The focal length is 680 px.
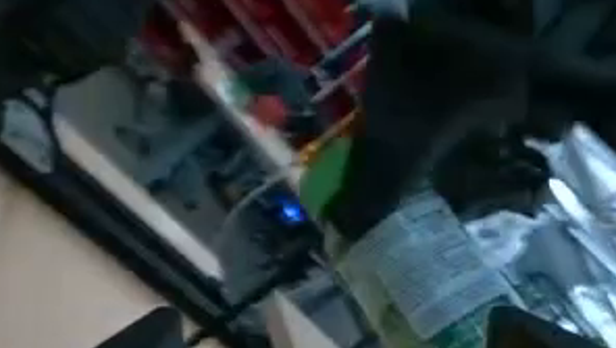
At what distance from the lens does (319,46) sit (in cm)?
419.0

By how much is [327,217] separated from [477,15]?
0.087m

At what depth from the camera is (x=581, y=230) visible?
4585mm

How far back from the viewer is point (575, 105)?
273mm

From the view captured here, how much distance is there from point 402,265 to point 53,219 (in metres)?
0.404

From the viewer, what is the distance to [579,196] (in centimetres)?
457.6

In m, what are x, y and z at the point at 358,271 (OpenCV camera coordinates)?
(0.017, 0.034, 0.235)

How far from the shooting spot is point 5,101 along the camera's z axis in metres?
0.520

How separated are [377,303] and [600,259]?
187.73 inches

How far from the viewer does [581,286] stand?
4589 millimetres

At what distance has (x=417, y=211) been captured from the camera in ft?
0.788

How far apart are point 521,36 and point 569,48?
0.050 metres

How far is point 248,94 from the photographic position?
2.871 metres

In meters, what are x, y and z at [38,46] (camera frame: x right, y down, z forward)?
(-0.202, -0.094, 0.497)

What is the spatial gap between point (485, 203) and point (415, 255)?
9.0 centimetres

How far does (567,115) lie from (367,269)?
0.110m

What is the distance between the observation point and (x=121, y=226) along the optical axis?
2.020 ft

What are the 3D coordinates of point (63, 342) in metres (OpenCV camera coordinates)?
(-0.167, 0.115, 0.444)

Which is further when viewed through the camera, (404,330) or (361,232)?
(361,232)
